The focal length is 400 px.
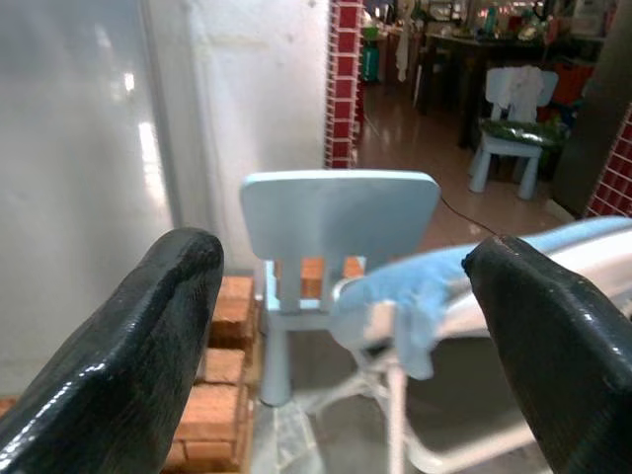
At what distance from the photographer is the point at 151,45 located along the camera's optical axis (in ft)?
1.807

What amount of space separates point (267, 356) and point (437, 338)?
630 millimetres

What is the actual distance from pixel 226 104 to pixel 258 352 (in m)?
0.641

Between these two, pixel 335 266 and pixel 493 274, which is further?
pixel 335 266

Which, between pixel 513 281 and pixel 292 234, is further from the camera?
pixel 292 234

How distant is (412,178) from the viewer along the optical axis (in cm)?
72.0

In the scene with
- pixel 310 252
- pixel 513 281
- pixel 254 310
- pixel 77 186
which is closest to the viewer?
pixel 513 281

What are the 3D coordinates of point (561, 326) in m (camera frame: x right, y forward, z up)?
(0.042, 0.068, -0.016)

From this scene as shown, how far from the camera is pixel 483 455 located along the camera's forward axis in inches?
20.98

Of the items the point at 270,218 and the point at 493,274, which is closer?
the point at 493,274

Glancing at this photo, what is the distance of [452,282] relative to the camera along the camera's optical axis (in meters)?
0.422

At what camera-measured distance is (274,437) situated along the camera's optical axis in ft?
3.091

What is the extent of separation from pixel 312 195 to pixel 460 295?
1.202ft

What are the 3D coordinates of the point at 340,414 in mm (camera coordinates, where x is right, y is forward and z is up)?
(59, 995, -452)

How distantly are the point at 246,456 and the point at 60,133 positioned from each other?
751 millimetres

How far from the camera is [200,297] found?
8.5 centimetres

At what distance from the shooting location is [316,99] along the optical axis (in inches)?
38.14

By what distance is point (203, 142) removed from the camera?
1.008 metres

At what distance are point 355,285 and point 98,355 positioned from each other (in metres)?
0.454

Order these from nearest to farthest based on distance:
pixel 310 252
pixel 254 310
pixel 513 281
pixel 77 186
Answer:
pixel 513 281 → pixel 77 186 → pixel 310 252 → pixel 254 310

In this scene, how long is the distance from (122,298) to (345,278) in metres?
0.781

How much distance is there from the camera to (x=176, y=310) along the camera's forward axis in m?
0.073

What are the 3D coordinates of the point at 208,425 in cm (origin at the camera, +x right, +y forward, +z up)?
(-20.7, 77.3, -37.2)
